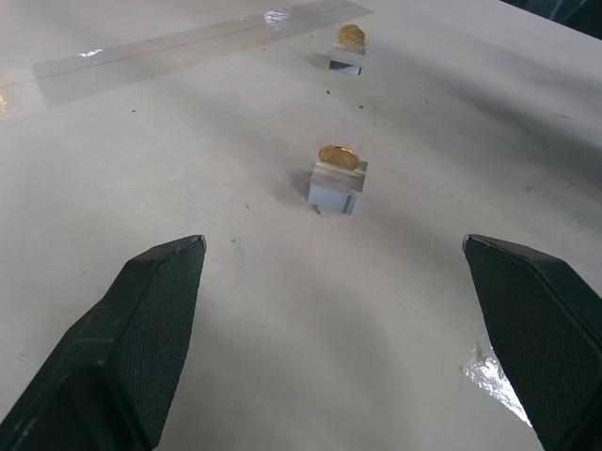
### Please report how much more distance separates the camera from the spot at (407, 154) than from the spot at (400, 379). Use meters.
approx. 0.114m

### Is the spot at (206, 135) at a shallower depth than the spot at (370, 231)? True or false?
false

### is the spot at (293, 376) behind the spot at (131, 279) depth-wise
True or false?
true

